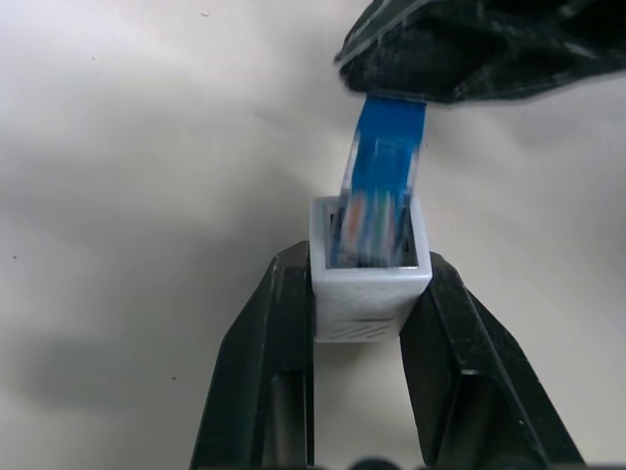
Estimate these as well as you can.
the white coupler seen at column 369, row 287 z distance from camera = 3 in.
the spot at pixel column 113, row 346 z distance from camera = 4 in.
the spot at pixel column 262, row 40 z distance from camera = 5 in.
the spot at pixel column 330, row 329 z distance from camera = 3 in.
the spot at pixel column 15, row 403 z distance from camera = 4 in.
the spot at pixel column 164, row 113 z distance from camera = 5 in.
